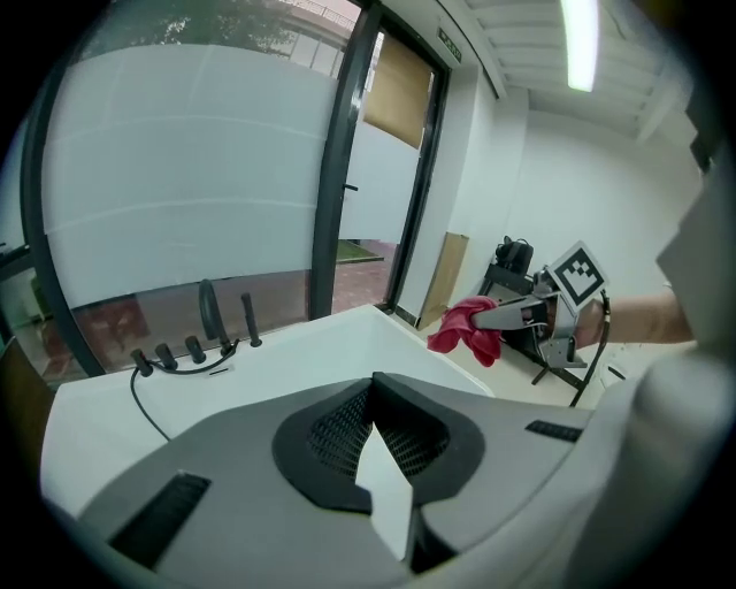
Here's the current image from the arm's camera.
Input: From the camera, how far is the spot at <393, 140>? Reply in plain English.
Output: Measured from the camera, the spot at <393, 140> is 991 mm away.
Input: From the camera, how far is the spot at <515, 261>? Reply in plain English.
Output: Measured from the camera, the spot at <515, 261> is 1247 mm away.
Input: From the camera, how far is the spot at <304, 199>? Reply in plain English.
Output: Measured from the camera, the spot at <304, 199> is 852 mm away.
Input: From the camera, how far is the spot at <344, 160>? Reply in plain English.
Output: Measured from the camera, the spot at <344, 160> is 837 mm away.
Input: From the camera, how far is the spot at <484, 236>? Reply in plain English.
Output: Measured from the camera, the spot at <484, 236> is 1552 mm away.
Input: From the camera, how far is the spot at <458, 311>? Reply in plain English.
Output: Measured from the camera, the spot at <458, 311> is 256 mm away.
